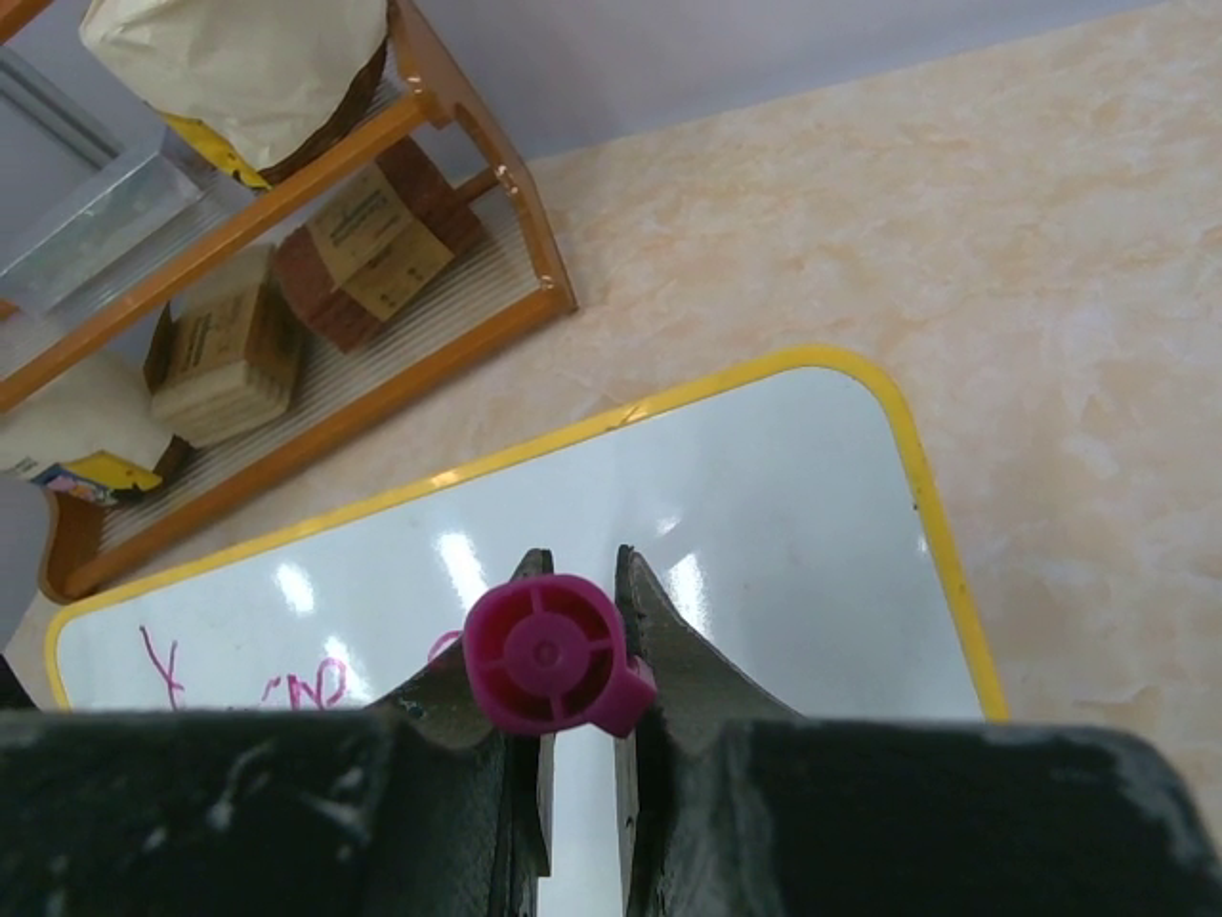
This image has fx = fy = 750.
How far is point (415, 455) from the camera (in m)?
0.52
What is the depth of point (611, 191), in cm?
56.1
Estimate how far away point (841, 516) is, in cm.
19.3
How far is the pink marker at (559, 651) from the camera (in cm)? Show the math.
True size ≈ 1.5 cm
Endpoints: (558, 731), (561, 574)
Apparent size = √((561 − 558)² + (731 − 574)²) = 157 px
Depth = focal length × true size / apparent size = 750 × 1.5 / 157 = 7.2 cm
